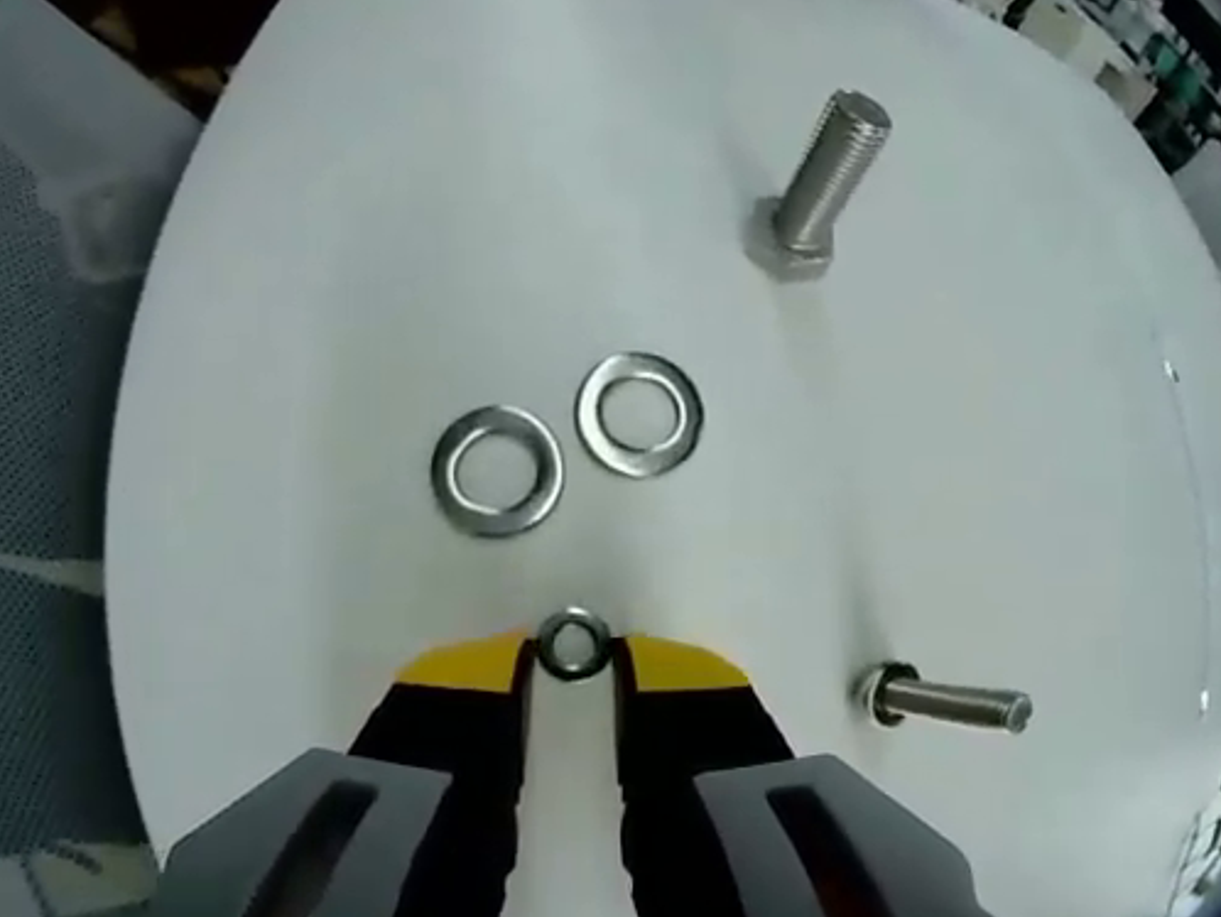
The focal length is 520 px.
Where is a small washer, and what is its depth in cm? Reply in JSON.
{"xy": [474, 518], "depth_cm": 13.5}
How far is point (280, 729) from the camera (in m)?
0.113
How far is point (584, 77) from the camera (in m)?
0.202
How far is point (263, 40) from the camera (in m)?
0.237
